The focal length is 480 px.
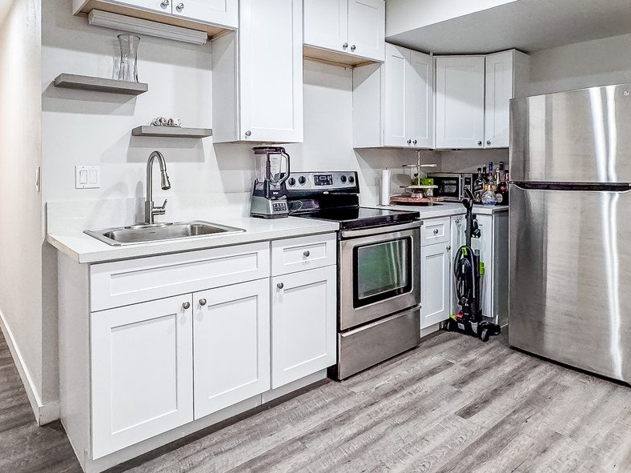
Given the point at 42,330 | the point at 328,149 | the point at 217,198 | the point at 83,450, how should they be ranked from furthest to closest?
the point at 328,149
the point at 217,198
the point at 42,330
the point at 83,450

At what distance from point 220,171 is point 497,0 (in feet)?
6.17

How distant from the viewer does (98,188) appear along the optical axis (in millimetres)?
2387

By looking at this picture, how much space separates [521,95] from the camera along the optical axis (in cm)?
378

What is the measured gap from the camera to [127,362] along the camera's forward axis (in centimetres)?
191

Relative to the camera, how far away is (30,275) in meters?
2.56

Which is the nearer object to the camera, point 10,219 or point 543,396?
point 543,396

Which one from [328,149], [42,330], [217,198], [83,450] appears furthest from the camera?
[328,149]

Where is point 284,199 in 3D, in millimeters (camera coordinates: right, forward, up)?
(-192, 2975, 231)

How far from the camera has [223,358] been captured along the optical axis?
2.20 metres

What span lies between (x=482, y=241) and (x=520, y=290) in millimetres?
562

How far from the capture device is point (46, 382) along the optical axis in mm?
2344

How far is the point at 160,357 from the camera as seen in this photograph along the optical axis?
1.99m

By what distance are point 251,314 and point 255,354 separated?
0.67 ft

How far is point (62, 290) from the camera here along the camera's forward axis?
2.23m

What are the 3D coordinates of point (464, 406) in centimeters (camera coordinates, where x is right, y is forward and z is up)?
(76, 248, -87)

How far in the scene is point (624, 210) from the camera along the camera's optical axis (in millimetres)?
2601

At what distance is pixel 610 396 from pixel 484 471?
3.59ft

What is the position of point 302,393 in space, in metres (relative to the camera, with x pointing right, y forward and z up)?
(-0.07, 2.64, -0.85)

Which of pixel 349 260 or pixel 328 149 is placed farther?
pixel 328 149

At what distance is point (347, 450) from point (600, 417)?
128 centimetres

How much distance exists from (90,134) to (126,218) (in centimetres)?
45
